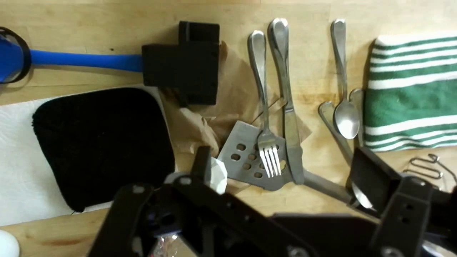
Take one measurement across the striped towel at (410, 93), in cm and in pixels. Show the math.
Actual size ≈ 16.8 cm
Edge pixels: (410, 35), (410, 148)
Size in the image = 148 - 35 = 113 px
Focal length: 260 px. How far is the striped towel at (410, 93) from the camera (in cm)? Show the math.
Distance = focal length × actual size / size in the image = 260 × 16.8 / 113 = 38.7 cm
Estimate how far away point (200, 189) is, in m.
0.111
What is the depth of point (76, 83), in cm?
32.4
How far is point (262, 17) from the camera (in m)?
0.327
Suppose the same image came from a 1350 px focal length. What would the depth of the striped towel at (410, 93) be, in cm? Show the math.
Distance = focal length × actual size / size in the image = 1350 × 16.8 / 113 = 200.7 cm
